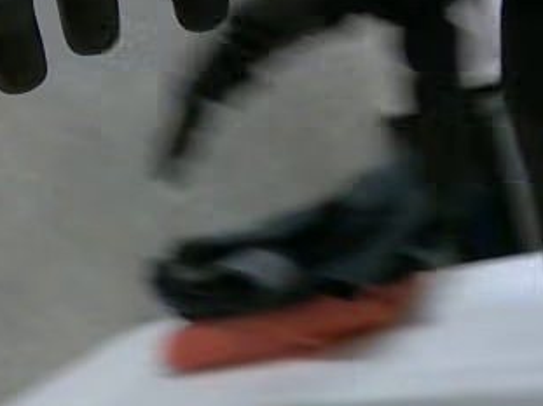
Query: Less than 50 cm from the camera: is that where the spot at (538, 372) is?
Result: Yes
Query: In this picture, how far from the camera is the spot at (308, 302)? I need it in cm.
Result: 54.5 cm.
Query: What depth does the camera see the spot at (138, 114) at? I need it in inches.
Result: Depth: 40.8 in.
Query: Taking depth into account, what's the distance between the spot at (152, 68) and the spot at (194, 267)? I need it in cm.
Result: The distance is about 58.0 cm.
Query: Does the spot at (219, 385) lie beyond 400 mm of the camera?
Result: Yes
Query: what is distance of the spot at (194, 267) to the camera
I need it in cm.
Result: The spot at (194, 267) sits about 58.3 cm away.
